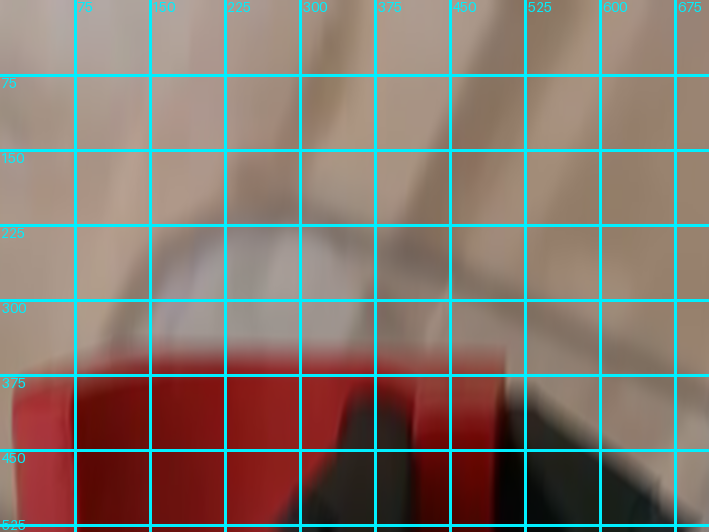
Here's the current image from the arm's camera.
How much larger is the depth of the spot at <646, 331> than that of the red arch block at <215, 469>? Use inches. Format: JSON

{"answer_in": 7.6}

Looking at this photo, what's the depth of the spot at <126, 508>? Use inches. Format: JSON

{"answer_in": 4.0}

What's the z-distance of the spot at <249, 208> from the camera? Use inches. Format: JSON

{"answer_in": 10.6}

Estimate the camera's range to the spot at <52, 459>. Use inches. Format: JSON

{"answer_in": 3.7}

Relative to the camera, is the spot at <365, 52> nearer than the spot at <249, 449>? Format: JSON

{"answer": false}

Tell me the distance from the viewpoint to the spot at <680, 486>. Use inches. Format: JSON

{"answer_in": 12.8}

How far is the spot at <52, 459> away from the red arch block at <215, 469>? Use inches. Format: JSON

{"answer_in": 0.9}

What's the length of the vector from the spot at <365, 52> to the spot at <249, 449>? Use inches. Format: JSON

{"answer_in": 6.9}

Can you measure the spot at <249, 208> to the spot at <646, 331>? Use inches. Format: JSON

{"answer_in": 6.2}

